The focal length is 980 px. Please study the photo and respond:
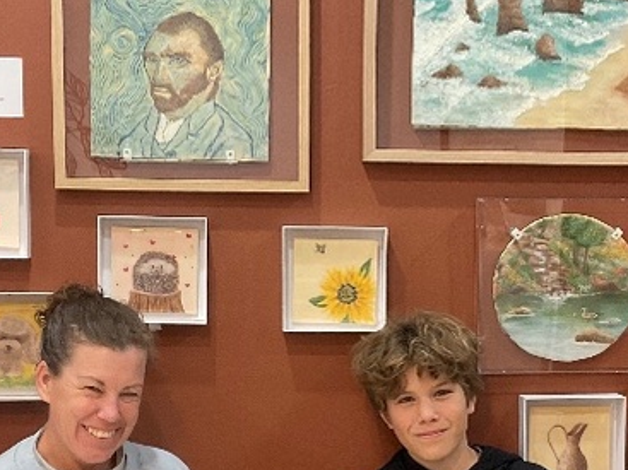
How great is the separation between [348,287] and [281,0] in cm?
74

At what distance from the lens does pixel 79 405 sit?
1.95m

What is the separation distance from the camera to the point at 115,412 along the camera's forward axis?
1958 millimetres

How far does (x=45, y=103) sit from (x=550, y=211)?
130cm

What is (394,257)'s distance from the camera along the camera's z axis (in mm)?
2511

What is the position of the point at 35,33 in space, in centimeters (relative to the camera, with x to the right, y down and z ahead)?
(-68, -49, 251)

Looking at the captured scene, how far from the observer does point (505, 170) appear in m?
2.53

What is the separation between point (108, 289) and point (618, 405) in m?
1.34

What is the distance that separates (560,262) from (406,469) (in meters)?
0.69

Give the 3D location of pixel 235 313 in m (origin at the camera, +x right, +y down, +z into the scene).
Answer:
(-0.20, 0.20, 2.50)

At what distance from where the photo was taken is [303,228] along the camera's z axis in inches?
97.5

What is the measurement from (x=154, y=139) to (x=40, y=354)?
2.00 feet

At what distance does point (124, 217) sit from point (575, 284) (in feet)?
3.81

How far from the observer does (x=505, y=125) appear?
2507 millimetres

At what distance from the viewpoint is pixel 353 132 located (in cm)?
252

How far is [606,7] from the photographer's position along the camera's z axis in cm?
252

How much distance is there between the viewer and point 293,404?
249 centimetres

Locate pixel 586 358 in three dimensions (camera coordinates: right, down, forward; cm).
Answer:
(71, 32, 250)
